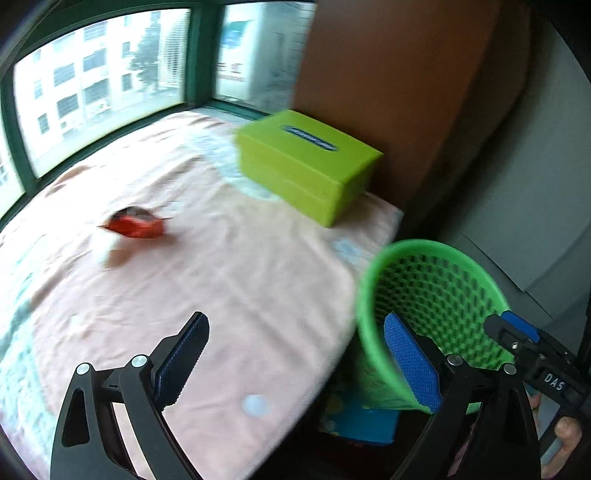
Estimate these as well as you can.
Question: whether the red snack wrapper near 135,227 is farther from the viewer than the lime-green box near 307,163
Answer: No

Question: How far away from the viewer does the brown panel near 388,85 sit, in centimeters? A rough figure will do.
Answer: 27

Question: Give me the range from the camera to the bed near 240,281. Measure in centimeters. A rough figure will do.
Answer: 26

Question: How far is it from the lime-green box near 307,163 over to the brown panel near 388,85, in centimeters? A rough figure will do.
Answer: 20

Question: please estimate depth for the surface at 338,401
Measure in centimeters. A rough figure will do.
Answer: 36

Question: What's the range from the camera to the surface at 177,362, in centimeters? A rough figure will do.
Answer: 7

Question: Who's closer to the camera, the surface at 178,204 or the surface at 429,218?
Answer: surface at 178,204

